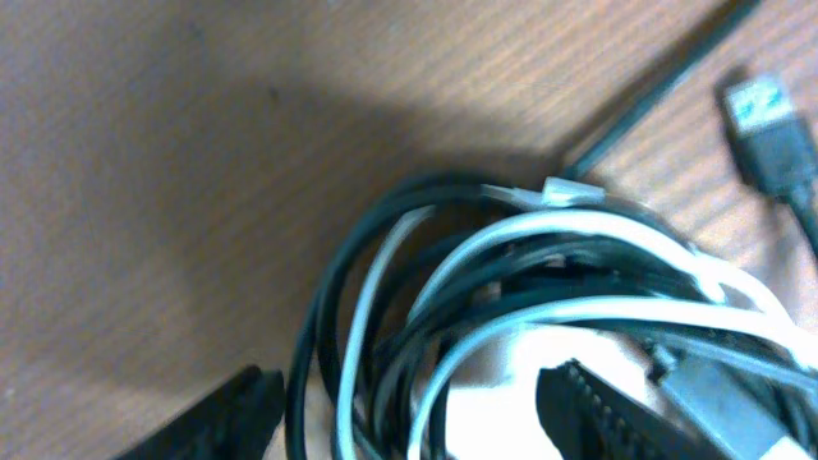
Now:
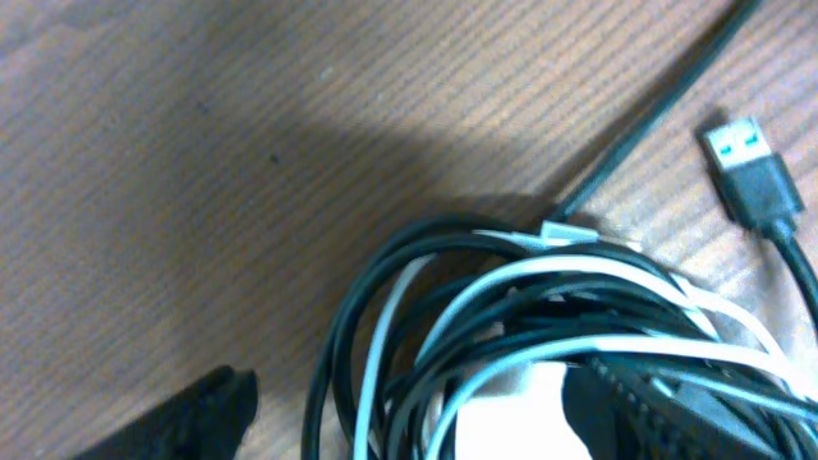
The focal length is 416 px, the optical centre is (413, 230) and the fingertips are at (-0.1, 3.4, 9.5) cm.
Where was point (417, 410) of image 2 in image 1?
[405, 375]
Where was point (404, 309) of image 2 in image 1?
[399, 262]
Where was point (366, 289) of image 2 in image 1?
[355, 242]
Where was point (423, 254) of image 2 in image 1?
[420, 207]
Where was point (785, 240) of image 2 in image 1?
[802, 205]
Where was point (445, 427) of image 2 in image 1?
[433, 395]
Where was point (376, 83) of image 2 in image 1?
[387, 15]
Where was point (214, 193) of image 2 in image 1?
[205, 125]
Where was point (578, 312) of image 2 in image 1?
[580, 272]
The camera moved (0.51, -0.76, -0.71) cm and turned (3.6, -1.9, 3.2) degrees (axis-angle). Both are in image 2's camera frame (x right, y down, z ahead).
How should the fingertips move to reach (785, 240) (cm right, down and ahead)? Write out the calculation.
Match in image 1: (802, 205)
Lens distortion: small
Corrected for the turn = (802, 205) rotated by (-3.6, 1.9, -3.2) degrees = (826, 208)
Shift in x = 826 − 785 = 41 px
Pixels from centre = 826 − 413 = 413 px
Depth = (focal length × move right − pixels from centre × move ahead) ÷ shift = (416 × 0.51 − 413 × (-0.71)) ÷ 41 = (212.16 − (-293.23)) ÷ 41 = 505.39 ÷ 41 = 12.3 cm
Right of the camera ≈ 11.2 cm
Down from the camera ≈ 0.3 cm
From the fingertips = (right, down, depth) − fingertips = (11.2, 0.3, 12.3) − (-0.1, 3.4, 9.5) = (11.3, -3.1, 2.8) cm
If I closed now, would that point be between the fingertips? no
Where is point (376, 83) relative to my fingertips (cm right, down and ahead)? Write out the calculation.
Match in image 1: (387, 15)
Lens distortion: small
Corrected for the turn = (387, 15) rotated by (-3.6, 1.9, -3.2) degrees = (391, 49)
Shift in y = 49 − 83 = -34 px
Pixels from centre = 49 − 230 = -181 px
Depth = (focal length × move down − pixels from centre × move ahead) ÷ shift = (416 × (-0.76) − (-181) × (-0.71)) ÷ (-34) = (-316.16 − 128.51) ÷ (-34) = -444.67 ÷ (-34) = 13.1 cm
Right of the camera = (x − centre x) × depth ÷ focal length = (376 − 413) × 13.1 ÷ 416 = -1.2 cm
Down from the camera = (y − centre y) × depth ÷ focal length = (83 − 230) × 13.1 ÷ 416 = -4.6 cm
From the fingertips = (right, down, depth) − fingertips = (-1.2, -4.6, 13.1) − (-0.1, 3.4, 9.5) = (-1.1, -8.0, 3.6) cm
If I closed now, would that point be between the fingertips? no
